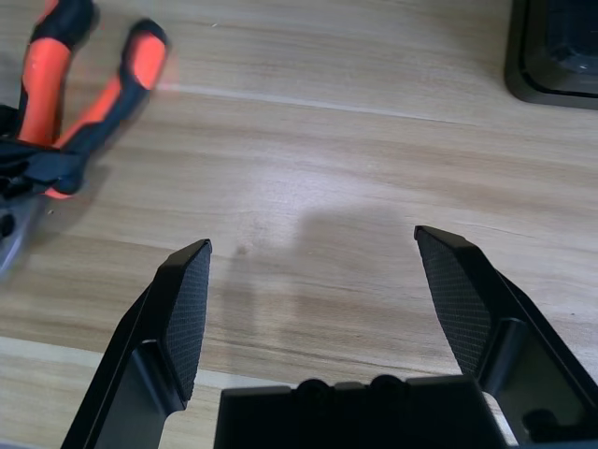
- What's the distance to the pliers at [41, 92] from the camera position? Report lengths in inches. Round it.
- 7 in.
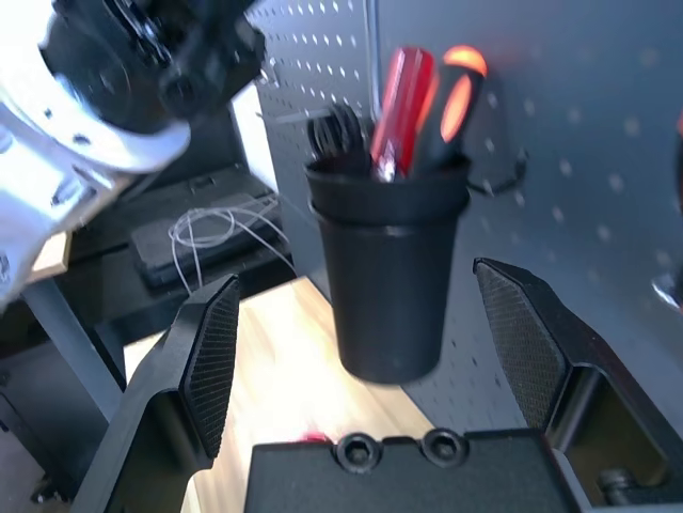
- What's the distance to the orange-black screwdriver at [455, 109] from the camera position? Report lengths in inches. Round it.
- 7 in.
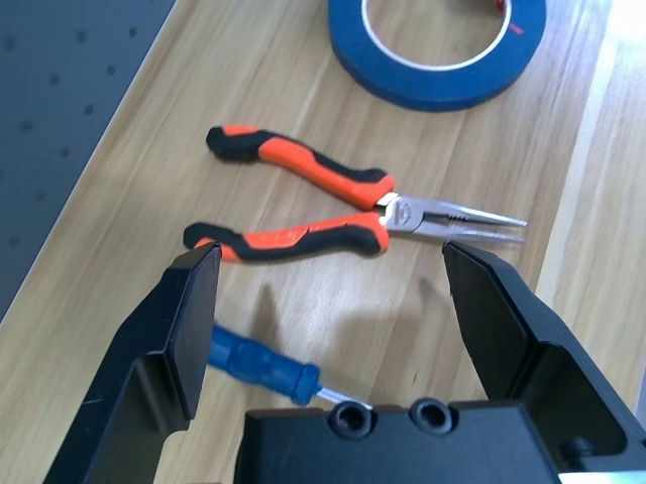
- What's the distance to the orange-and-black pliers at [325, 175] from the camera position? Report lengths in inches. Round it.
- 8 in.
